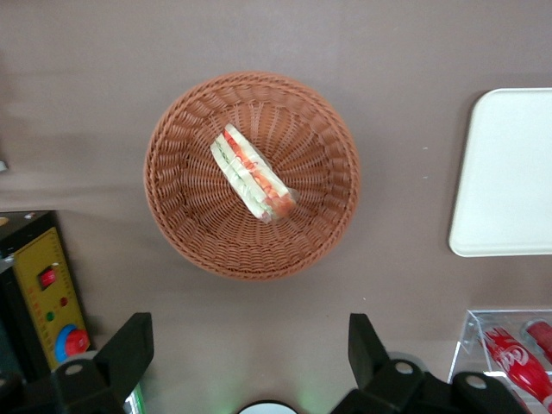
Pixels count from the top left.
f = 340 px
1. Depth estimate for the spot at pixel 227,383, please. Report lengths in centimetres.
65.0cm.
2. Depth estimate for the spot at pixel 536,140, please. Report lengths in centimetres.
49.9cm.
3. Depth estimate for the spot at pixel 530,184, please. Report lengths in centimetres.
52.4cm.
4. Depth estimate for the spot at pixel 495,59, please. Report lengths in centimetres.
45.8cm.
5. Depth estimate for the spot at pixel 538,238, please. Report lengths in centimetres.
56.0cm.
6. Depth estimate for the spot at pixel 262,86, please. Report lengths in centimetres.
41.7cm.
